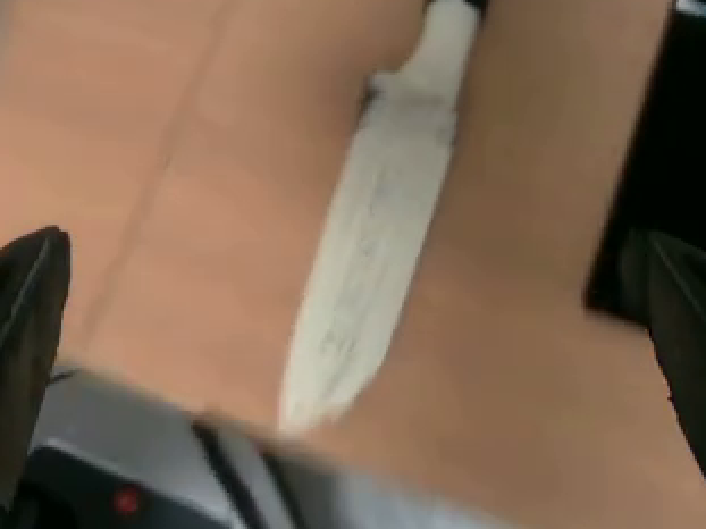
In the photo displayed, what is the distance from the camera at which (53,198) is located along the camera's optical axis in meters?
0.323

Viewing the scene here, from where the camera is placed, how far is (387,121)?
0.322 meters

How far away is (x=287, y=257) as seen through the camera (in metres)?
0.315

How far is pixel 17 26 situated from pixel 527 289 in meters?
0.266

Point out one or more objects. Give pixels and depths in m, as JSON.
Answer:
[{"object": "knife", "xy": [396, 196], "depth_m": 0.313}]

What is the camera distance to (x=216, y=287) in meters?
0.313

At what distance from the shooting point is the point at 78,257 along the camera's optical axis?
318 mm

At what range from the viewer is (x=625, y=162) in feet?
1.051

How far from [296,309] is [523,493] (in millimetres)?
116

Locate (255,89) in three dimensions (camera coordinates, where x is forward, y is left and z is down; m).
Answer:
(0.333, 0.044, -0.079)

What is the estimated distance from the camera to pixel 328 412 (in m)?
0.300

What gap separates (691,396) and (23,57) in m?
0.329

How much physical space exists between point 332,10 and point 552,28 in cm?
9.9

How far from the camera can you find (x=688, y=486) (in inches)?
11.63

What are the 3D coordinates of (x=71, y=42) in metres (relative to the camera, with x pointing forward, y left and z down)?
(0.340, 0.133, -0.106)
